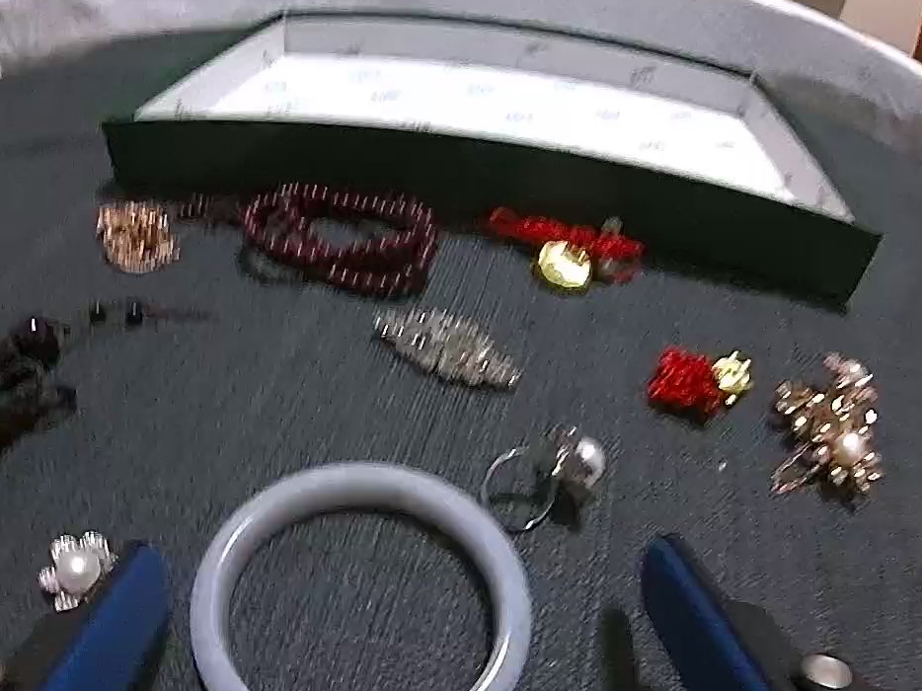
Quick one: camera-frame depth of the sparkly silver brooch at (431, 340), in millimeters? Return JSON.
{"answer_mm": 169}
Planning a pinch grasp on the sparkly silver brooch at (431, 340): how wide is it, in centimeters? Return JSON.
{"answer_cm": 1.7}
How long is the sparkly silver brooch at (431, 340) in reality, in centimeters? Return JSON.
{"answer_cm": 4.4}
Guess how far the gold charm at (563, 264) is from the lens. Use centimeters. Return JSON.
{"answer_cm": 19.7}
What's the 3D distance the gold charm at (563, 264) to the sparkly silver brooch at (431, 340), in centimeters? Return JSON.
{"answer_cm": 6.0}
